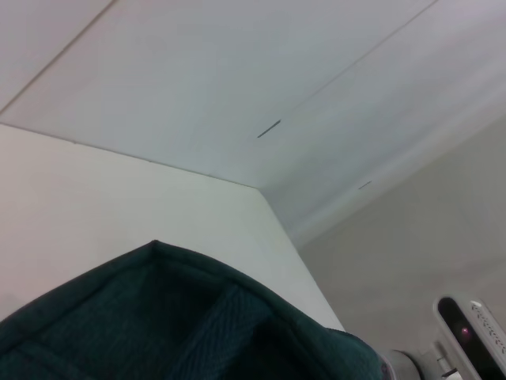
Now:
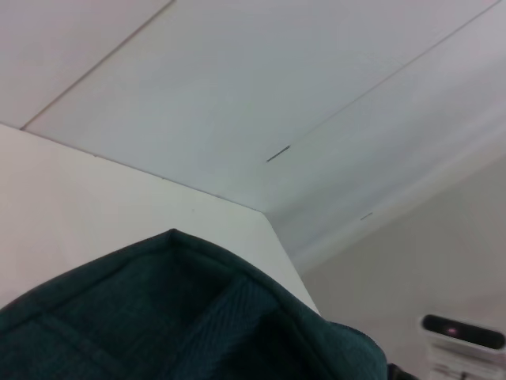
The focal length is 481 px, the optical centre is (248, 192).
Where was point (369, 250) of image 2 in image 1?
[368, 218]
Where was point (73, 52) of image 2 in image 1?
[39, 36]
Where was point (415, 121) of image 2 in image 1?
[409, 87]
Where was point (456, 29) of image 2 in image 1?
out of view
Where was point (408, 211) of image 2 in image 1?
[405, 178]
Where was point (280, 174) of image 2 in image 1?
[272, 149]
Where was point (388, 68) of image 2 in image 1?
[379, 33]
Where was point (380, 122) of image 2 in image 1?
[373, 90]
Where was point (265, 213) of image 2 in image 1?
[259, 188]
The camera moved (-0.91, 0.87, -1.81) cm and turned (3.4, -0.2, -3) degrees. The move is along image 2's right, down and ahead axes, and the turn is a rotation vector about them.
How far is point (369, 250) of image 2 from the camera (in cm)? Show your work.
In image 1: (368, 218)
Lens distortion: small
Corrected for the turn = (368, 218) rotated by (-3.4, 0.2, 3) degrees = (368, 253)
Parallax in y = 253 - 250 = 3 px, too small to triangulate
Depth by eye ≈ 153.4 cm
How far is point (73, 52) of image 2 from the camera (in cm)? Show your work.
In image 1: (39, 36)
Lens distortion: small
Corrected for the turn = (39, 36) rotated by (-3.4, 0.2, 3) degrees = (52, 57)
Parallax in x = 52 - 73 = -21 px
Pixels from centre = 52 - 248 = -196 px
Depth = (focal length · move right - pixels from centre · move ahead) / parallax = (481 · (-0.91) - (-196) · (-1.81)) / (-21) = (-437.71 - 354.76) / (-21) = -792.47 / (-21) = 37.7 cm
